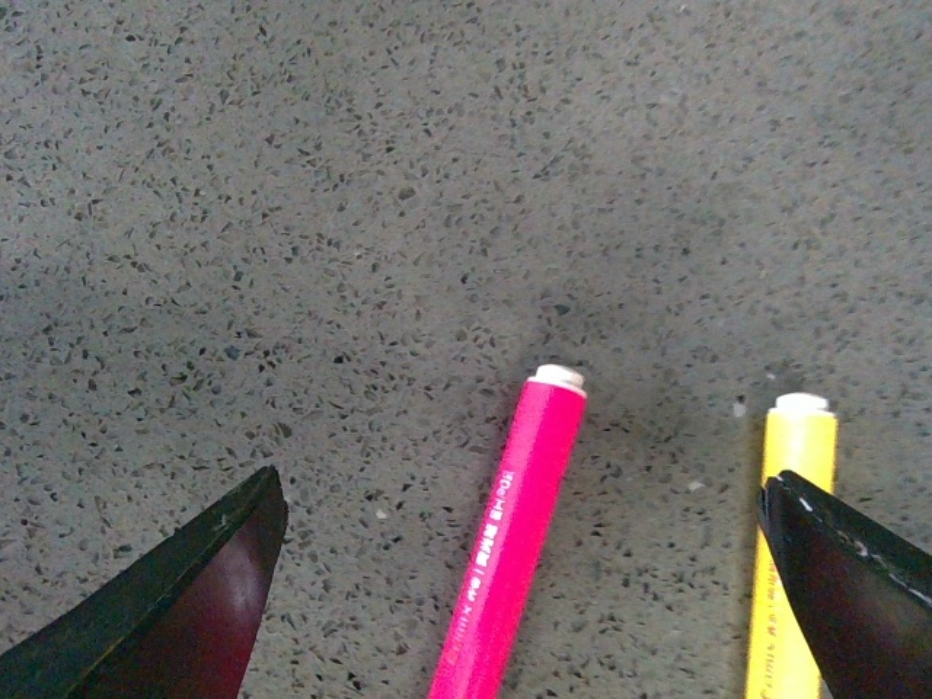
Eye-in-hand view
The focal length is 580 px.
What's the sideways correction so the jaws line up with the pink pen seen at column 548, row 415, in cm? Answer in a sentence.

The lateral move that lines the hand up with the pink pen is 1.1 centimeters to the right.

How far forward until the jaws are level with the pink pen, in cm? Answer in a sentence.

Only counting the approach direction, the pink pen is forward of the fingertip plane by 3.5 centimeters.

